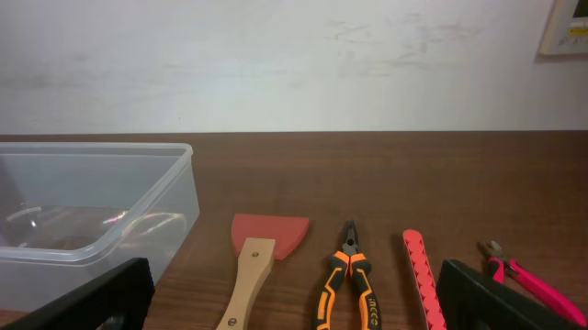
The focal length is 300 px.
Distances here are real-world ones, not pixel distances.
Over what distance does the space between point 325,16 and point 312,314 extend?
0.471 metres

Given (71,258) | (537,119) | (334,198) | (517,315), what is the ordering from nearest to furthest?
(517,315) → (71,258) → (334,198) → (537,119)

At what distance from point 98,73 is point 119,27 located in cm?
12.2

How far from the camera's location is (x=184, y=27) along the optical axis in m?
0.568

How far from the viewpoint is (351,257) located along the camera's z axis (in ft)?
0.974

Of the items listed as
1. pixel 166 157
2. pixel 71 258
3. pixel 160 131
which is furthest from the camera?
pixel 160 131

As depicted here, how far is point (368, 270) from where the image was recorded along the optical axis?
0.286m

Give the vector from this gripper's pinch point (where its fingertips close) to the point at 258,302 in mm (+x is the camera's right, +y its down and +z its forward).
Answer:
(-31, 96, 186)

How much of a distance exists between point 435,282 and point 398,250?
0.050m

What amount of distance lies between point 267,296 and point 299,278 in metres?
0.037

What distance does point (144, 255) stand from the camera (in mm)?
274

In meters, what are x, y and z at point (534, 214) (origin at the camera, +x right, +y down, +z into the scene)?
(0.296, 0.062, 0.359)

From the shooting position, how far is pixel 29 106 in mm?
707

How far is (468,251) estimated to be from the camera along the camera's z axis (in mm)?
316

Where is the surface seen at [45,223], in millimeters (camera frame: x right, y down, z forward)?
(-343, 83, 412)

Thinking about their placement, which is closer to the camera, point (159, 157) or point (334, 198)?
point (159, 157)

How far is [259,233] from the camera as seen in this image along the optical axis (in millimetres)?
350

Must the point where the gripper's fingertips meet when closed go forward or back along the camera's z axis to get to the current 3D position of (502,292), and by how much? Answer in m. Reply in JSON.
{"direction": "back", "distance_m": 0.025}

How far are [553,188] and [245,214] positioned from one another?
42.0cm

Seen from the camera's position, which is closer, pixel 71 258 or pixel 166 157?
pixel 71 258

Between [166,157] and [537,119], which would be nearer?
[166,157]

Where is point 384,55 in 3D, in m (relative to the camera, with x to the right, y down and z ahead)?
(0.167, -0.195, 0.534)

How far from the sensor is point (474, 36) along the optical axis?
0.495 metres

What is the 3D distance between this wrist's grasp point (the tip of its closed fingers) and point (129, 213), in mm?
209

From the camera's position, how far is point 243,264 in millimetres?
304

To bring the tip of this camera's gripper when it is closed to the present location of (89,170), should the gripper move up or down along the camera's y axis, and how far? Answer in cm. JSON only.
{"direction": "up", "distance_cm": 2.7}

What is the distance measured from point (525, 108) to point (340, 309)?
20.70 inches
